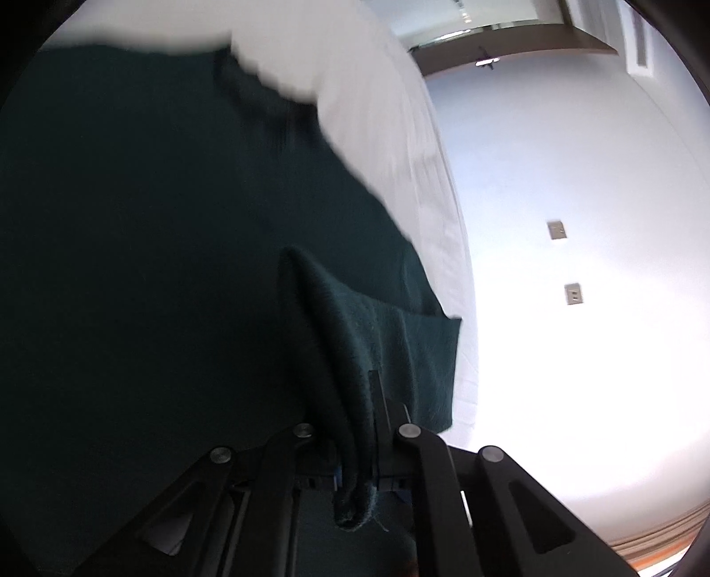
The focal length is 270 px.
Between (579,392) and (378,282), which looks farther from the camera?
(579,392)

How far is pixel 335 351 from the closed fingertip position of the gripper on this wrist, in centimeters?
3.6

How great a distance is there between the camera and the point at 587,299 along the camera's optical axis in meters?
0.908

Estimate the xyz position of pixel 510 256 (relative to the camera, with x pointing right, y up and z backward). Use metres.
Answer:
(0.742, 0.234, -1.131)

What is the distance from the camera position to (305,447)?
7.6 cm

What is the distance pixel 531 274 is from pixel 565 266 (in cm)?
18.8

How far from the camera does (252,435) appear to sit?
0.438 ft

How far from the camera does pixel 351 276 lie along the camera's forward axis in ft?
0.739

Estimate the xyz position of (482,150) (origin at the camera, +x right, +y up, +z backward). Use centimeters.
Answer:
(71.9, 87.4, -122.4)

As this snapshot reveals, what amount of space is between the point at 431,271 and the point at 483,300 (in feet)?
3.087

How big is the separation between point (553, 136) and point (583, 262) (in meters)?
0.758

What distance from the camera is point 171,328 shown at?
10.7cm

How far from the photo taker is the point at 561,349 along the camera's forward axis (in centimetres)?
95.4

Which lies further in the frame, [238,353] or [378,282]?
[378,282]

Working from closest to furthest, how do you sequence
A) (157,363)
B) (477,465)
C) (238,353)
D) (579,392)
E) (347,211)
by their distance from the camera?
1. (477,465)
2. (157,363)
3. (238,353)
4. (347,211)
5. (579,392)

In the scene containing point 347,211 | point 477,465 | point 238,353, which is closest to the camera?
point 477,465

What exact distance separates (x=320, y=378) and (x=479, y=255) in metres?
1.305

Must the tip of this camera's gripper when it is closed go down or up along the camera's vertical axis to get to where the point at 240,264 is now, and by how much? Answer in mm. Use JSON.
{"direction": "up", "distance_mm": 58}

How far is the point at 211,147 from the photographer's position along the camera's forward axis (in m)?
0.125

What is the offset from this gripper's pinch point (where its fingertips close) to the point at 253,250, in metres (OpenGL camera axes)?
(-0.060, 0.067, -0.019)

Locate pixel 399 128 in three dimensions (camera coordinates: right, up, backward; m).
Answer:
(0.078, 0.311, -0.399)

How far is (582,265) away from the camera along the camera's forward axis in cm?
93.3

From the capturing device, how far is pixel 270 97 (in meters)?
0.159

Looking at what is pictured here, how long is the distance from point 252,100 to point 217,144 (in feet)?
0.180

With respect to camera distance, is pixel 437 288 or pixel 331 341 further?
pixel 437 288

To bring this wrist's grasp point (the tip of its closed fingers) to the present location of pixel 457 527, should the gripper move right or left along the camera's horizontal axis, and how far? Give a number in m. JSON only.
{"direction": "right", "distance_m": 0.021}

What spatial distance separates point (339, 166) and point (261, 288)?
0.144 metres
